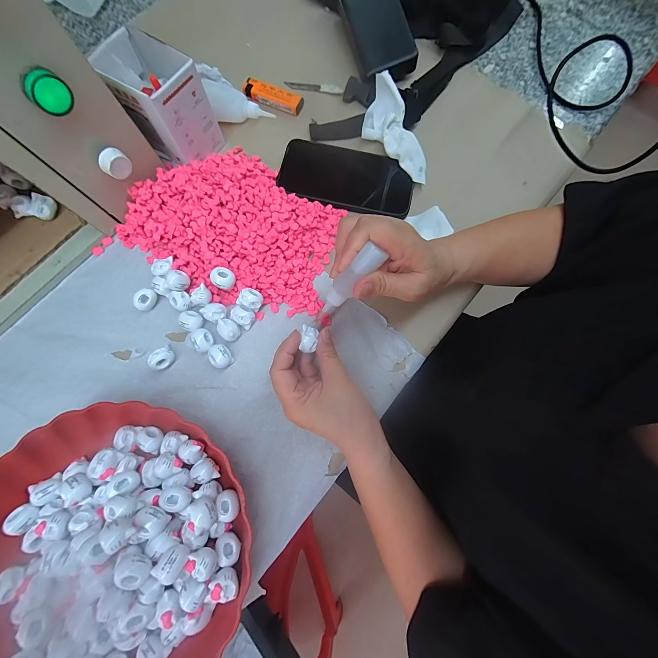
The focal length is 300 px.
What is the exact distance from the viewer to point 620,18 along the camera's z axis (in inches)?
17.19

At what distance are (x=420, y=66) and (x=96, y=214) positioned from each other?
1.508ft

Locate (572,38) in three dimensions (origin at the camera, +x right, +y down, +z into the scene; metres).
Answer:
(0.351, -0.419, 0.426)

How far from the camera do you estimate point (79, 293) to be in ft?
1.121

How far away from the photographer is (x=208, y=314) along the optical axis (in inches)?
12.60

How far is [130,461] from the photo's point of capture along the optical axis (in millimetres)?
286

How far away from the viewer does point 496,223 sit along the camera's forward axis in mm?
310

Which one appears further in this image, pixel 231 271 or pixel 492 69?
pixel 492 69

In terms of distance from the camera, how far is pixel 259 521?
0.283m

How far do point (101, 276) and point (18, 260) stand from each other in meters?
0.088

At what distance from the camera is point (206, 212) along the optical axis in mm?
318

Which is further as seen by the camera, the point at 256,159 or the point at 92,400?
the point at 256,159

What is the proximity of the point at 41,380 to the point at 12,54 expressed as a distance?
28.5 cm

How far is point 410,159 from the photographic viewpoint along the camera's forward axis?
35.9 centimetres

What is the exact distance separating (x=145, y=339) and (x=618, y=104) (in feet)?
2.240

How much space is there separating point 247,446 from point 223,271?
183 mm

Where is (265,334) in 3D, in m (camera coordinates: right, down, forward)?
(-0.071, 0.006, 0.330)

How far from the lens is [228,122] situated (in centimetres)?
38.6

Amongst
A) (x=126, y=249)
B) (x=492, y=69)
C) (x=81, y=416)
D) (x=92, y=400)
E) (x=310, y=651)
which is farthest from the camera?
(x=310, y=651)

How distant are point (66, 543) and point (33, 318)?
23.7cm

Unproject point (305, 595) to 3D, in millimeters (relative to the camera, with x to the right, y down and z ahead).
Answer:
(-81, 916, 1019)

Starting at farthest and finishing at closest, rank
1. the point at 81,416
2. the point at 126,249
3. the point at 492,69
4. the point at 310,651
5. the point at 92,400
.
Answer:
the point at 310,651
the point at 492,69
the point at 126,249
the point at 92,400
the point at 81,416

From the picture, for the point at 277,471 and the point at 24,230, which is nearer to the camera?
the point at 277,471
